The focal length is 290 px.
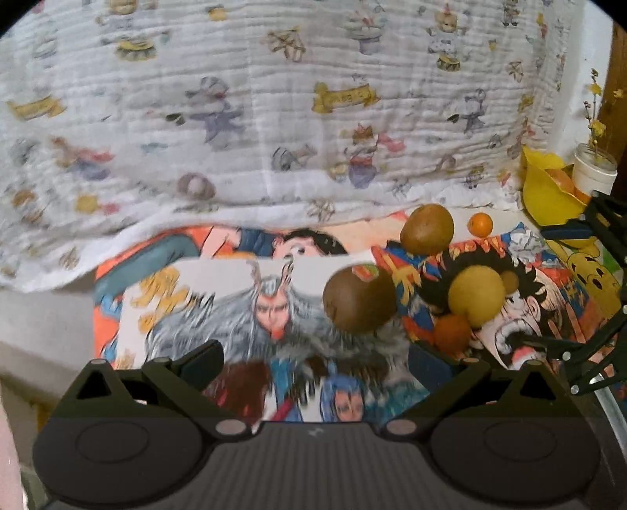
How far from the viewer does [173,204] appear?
27.0cm

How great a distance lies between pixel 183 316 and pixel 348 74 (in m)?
0.267

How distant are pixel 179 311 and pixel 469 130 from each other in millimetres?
400

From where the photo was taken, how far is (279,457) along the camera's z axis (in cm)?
4.9

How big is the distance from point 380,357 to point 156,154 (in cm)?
27.3

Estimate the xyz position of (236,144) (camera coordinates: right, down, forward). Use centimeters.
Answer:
(-7.6, -12.1, 24.9)

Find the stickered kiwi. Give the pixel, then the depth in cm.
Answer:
(359, 300), 21.6 cm

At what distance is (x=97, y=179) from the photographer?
8.86 inches

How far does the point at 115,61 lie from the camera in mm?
152

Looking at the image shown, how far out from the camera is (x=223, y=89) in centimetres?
20.7

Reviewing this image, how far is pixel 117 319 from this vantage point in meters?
0.213

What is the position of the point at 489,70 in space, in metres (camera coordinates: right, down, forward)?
(0.217, -0.254, 0.249)

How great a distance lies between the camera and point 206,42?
0.560ft

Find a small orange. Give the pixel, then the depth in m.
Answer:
(480, 224), 0.336 m

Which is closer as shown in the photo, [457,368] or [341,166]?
[457,368]

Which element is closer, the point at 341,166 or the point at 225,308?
the point at 225,308

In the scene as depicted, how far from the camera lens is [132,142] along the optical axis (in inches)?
8.35

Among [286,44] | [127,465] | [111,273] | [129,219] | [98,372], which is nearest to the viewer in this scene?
[127,465]

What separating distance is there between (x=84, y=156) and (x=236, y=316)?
0.224 meters

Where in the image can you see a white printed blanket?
[274,118]

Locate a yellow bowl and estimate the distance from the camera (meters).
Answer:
(545, 196), 0.334 meters
